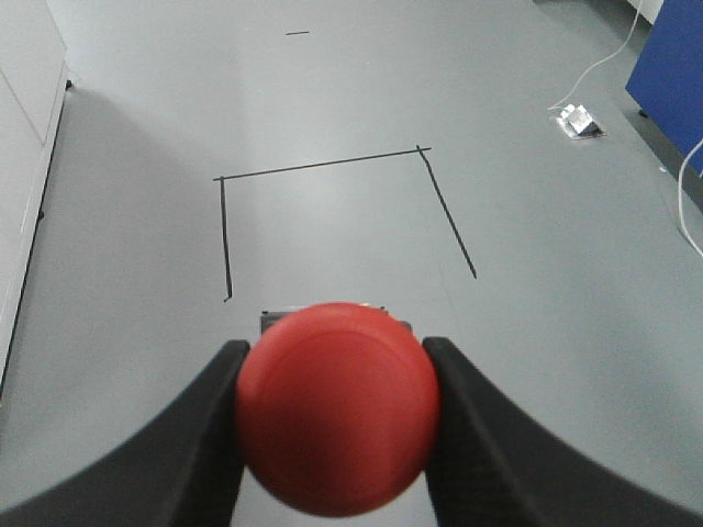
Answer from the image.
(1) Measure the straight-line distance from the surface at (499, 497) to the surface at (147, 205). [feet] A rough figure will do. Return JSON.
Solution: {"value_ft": 5}
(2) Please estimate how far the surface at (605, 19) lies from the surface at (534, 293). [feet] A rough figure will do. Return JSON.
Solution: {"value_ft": 5}
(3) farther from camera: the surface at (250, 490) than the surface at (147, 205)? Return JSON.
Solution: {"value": false}
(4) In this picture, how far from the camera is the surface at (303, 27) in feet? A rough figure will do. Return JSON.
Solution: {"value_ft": 7}
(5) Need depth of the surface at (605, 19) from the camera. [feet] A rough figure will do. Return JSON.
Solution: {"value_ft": 7}
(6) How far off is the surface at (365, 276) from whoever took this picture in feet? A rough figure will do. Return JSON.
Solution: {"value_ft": 5}
